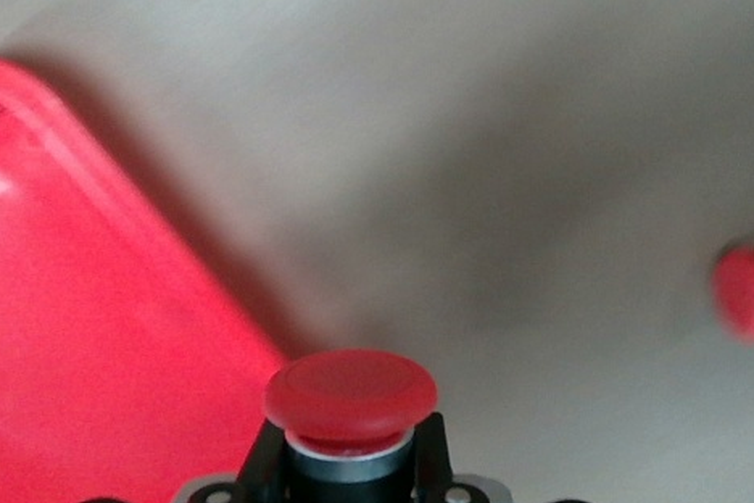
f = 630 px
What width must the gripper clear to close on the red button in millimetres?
Approximately 36 millimeters.
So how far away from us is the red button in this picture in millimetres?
Approximately 130 millimeters.
